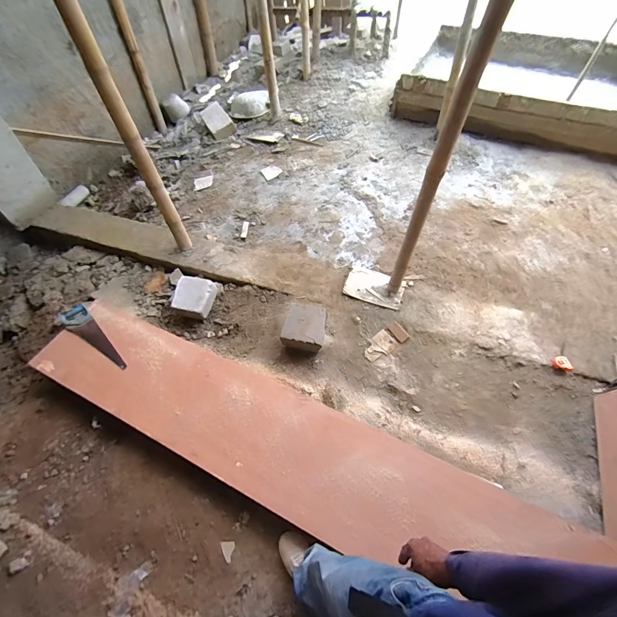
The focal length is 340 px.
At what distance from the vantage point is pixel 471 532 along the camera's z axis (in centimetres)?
105.9

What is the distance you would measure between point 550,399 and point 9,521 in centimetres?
216.6

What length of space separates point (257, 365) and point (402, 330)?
2.365ft

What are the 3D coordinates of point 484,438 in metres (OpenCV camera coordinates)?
(0.707, 0.521, 1.356)

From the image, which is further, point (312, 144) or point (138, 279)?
point (312, 144)

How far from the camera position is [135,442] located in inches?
54.66

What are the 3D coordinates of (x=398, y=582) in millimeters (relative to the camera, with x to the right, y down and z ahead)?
(135, 411, 506)

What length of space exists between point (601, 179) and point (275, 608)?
289.0 centimetres

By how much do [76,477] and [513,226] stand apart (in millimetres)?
2511

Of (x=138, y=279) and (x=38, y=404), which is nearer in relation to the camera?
(x=38, y=404)

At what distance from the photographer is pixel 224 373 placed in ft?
4.85

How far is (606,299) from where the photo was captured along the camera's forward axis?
5.619 feet

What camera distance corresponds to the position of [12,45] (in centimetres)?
194.7

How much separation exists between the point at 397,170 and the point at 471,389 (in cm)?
155.2

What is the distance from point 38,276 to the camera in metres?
1.97

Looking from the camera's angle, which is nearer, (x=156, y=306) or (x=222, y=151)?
(x=156, y=306)

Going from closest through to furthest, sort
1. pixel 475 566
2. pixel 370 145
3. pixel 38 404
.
pixel 475 566
pixel 38 404
pixel 370 145

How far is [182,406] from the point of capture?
4.549ft

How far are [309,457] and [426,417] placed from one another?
1.740ft

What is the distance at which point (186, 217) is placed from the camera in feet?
7.10

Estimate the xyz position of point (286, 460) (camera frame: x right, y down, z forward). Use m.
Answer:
(-0.079, 0.555, 1.231)

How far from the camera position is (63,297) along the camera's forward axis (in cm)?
182.9

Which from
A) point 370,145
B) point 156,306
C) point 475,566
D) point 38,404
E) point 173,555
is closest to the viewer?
point 475,566
